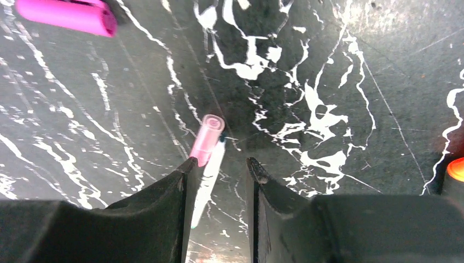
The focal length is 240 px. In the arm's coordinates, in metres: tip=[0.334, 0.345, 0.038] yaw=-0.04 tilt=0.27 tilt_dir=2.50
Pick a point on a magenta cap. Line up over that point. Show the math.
Magenta cap: at (66, 16)
Going straight down, the gripper lands at: (223, 150)
Error right in the picture ≈ -0.068 m
Error up in the picture ≈ 0.081 m
Picture right, in the arm's axes = (cos(yaw), sin(yaw)) = (cos(-0.04), sin(-0.04)) = (0.999, -0.040)
Picture up, in the arm's axes = (-sin(yaw), cos(yaw)) = (0.040, 0.999)
Move = error right * picture right + error up * picture up = -0.068 * (0.999, -0.040) + 0.081 * (0.040, 0.999) = (-0.065, 0.084) m
Goal = tip + move = (0.334, 0.345) + (-0.065, 0.084) = (0.269, 0.429) m
Distance to move = sqrt((-0.065)^2 + 0.084^2) = 0.106 m
Already lined up (within 0.02 m)? 0.106 >= 0.02, so no
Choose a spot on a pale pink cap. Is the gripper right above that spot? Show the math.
Pale pink cap: at (207, 140)
Going straight down, the gripper lands at: (223, 150)
Error right in the picture ≈ -0.009 m
Error up in the picture ≈ 0.014 m
Picture right, in the arm's axes = (cos(yaw), sin(yaw)) = (cos(-0.04), sin(-0.04)) = (0.999, -0.040)
Picture up, in the arm's axes = (-sin(yaw), cos(yaw)) = (0.040, 0.999)
Move = error right * picture right + error up * picture up = -0.009 * (0.999, -0.040) + 0.014 * (0.040, 0.999) = (-0.008, 0.014) m
Goal = tip + move = (0.334, 0.345) + (-0.008, 0.014) = (0.326, 0.359) m
Distance to move = sqrt((-0.008)^2 + 0.014^2) = 0.016 m
Lined up (within 0.02 m)? 0.016 < 0.02, so yes
